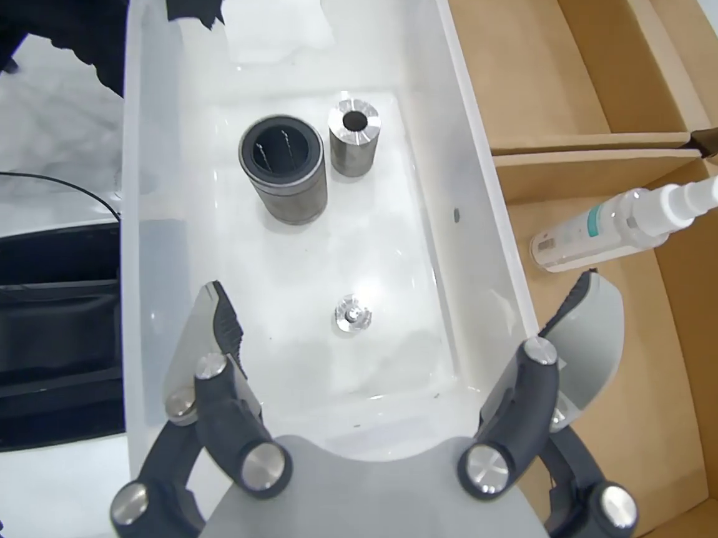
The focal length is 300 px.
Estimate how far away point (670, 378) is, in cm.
26.0
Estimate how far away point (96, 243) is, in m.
0.459
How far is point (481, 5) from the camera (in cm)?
31.9
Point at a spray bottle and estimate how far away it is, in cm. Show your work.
Location: (636, 220)
Edges: (623, 193), (642, 250)
Apparent size = √((642 - 623)² + (250 - 193)²) = 60 px
Physical size ≈ 3.7 cm
Distance = focal length × physical size / apparent size = 300 × 3.7 / 60 = 18.5 cm
